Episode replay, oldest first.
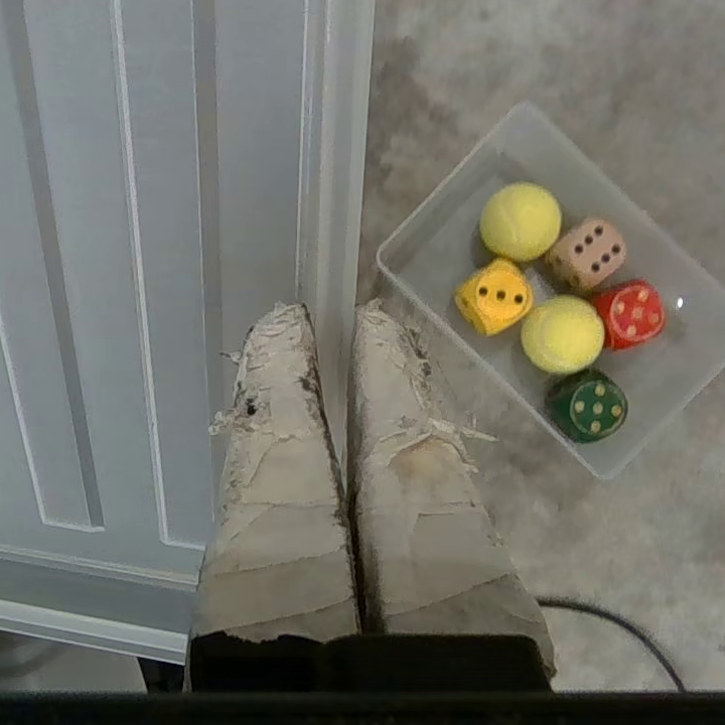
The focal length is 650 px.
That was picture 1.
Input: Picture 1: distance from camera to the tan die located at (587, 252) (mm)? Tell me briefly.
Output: Depth: 524 mm.
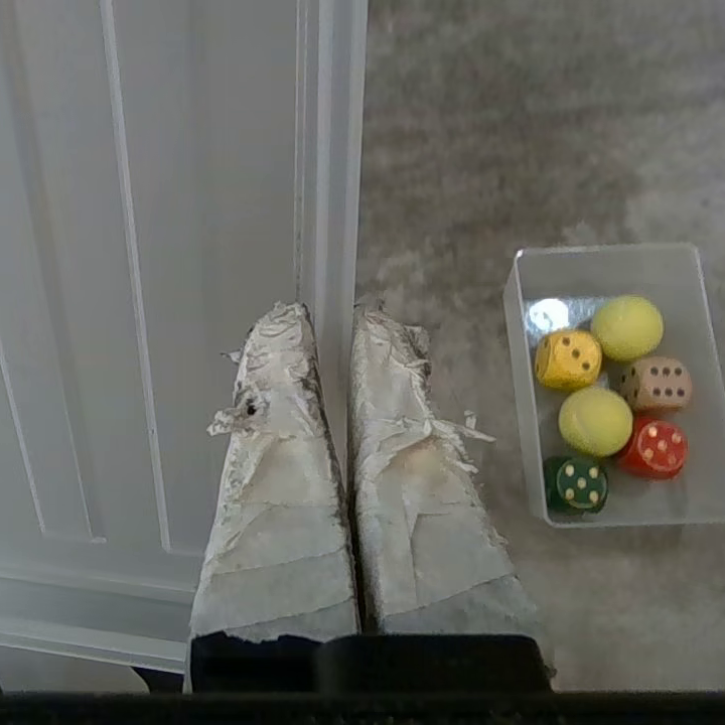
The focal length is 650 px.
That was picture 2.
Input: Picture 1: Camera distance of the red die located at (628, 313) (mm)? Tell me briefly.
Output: Approximately 517 mm.
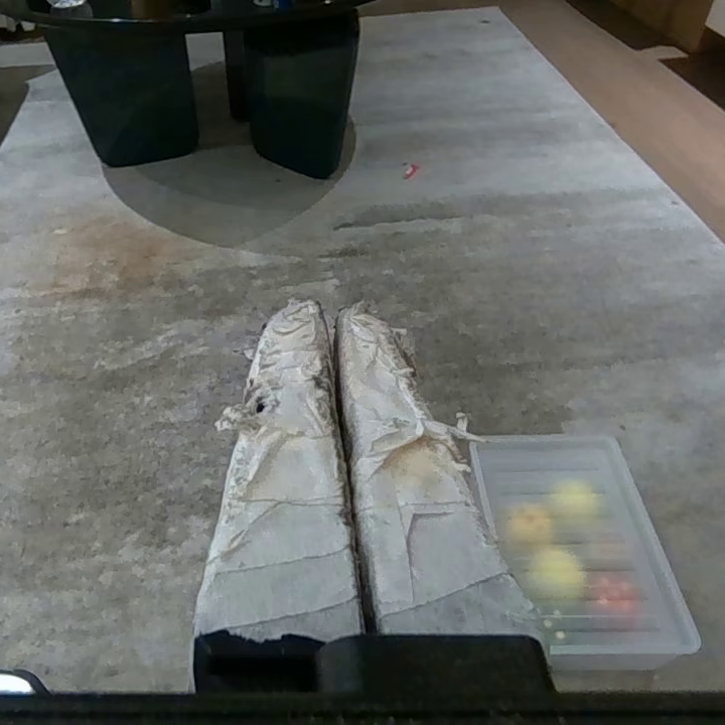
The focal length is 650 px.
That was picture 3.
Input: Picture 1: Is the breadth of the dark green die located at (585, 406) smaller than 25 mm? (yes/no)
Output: no
